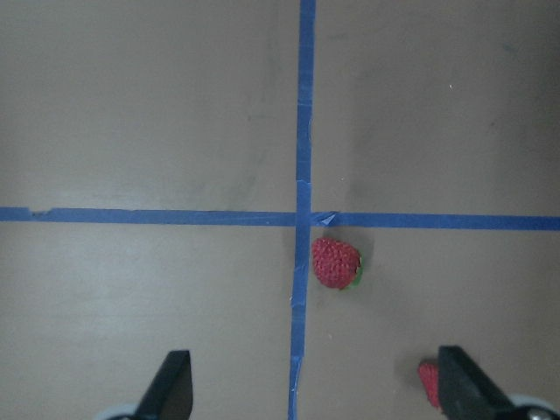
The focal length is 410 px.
Please give distance of the spot at pixel [389, 165] from the spot at pixel [263, 296]. Measure in mm. Just the number. 126
Camera-to-spot at pixel [389, 165] range, in mm? Just the number. 274
How far is the spot at pixel [437, 306] away from the spot at pixel [259, 160], in mm? Just the number. 163
Check: the spot at pixel [437, 306] nearer than 600 millimeters to camera? Yes or no? Yes.
How far is the spot at pixel [412, 335] from where the picture was taken, in mm? Just the number. 294
How far off is the spot at pixel [40, 248] from whoever took this picture, in mm? Just the number. 286
How far from the camera would you say the spot at pixel [259, 160] is, in mm? Just the number. 274
Does the spot at pixel [173, 90] lie beyond 100 millimeters of the camera? Yes or no? Yes.
